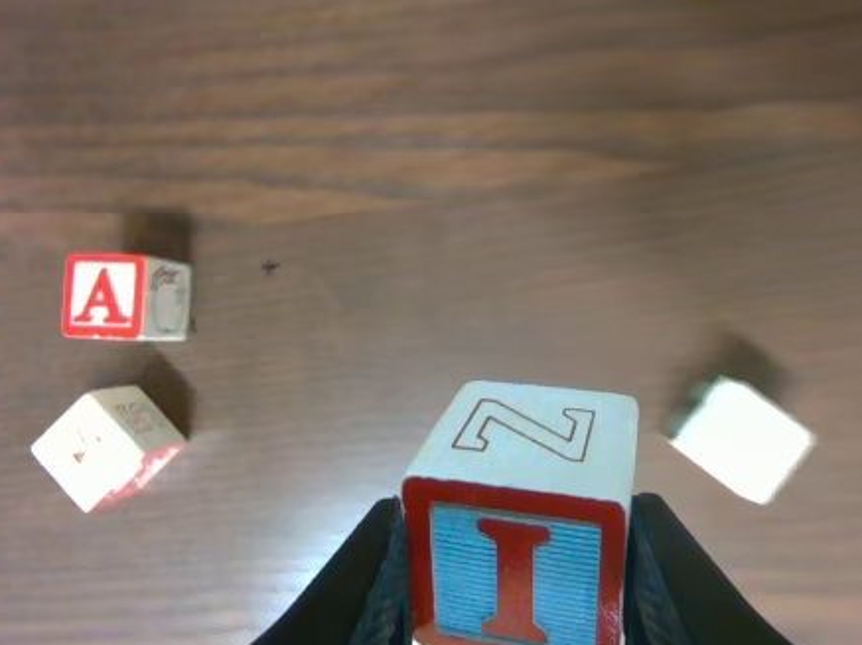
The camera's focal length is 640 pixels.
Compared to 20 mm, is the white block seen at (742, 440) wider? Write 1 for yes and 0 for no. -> 1
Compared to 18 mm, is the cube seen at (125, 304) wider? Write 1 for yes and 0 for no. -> 1
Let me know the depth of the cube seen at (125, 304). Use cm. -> About 22.3 cm.
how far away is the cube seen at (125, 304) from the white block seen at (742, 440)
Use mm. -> About 217 mm.
